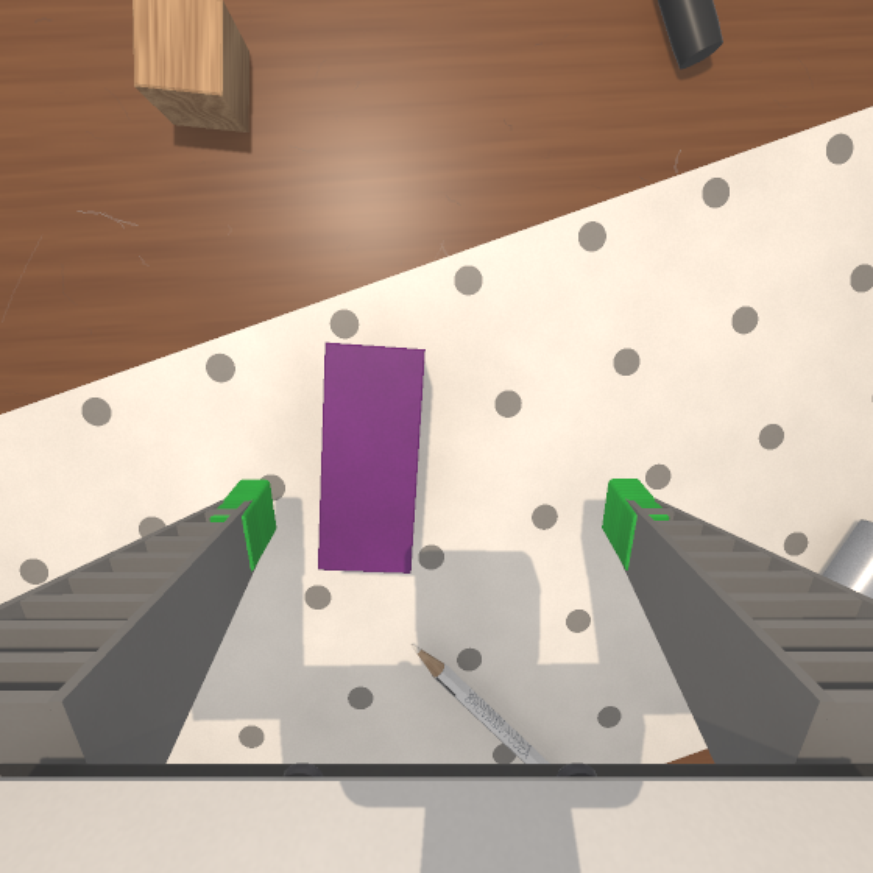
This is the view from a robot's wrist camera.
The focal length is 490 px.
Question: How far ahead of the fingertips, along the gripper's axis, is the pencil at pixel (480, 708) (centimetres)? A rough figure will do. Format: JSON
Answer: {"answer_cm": 1}

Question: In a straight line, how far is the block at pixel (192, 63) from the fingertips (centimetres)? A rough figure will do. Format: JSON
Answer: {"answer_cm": 14}

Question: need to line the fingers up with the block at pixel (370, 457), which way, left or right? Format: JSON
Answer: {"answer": "left"}

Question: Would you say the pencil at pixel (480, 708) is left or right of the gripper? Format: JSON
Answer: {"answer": "right"}

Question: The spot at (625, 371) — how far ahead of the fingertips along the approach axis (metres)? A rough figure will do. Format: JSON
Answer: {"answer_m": 0.05}

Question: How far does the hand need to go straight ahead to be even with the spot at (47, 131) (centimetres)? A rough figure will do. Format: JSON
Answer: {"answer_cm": 5}

